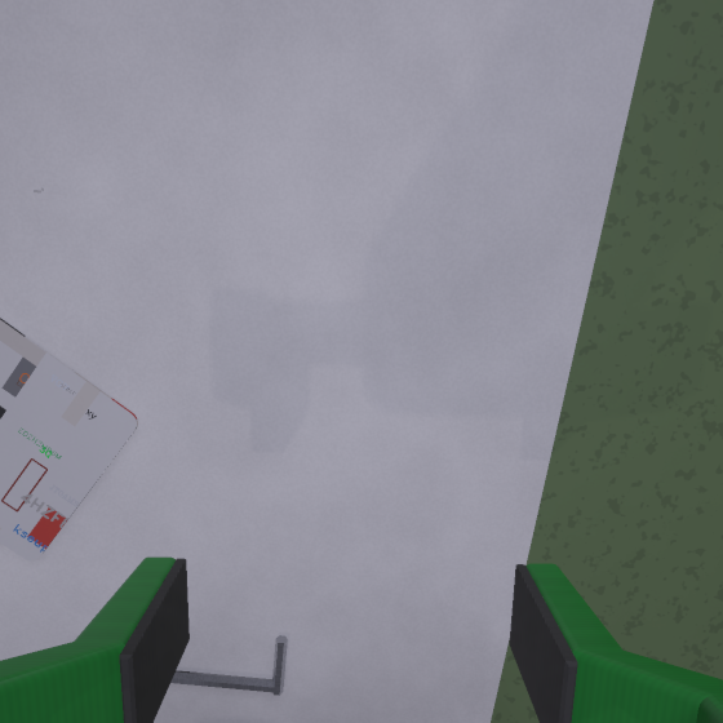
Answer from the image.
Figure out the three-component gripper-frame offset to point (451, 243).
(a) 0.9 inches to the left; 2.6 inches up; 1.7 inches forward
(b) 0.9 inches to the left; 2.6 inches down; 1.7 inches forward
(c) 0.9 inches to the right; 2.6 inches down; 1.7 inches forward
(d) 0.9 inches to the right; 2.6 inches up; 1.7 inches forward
(d) 0.9 inches to the right; 2.6 inches up; 1.7 inches forward

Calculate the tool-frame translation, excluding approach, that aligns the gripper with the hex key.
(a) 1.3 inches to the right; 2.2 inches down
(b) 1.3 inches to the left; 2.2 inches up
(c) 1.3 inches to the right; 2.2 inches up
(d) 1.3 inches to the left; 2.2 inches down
(d) 1.3 inches to the left; 2.2 inches down

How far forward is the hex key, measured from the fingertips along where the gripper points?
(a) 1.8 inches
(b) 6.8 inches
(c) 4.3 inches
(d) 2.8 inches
(a) 1.8 inches

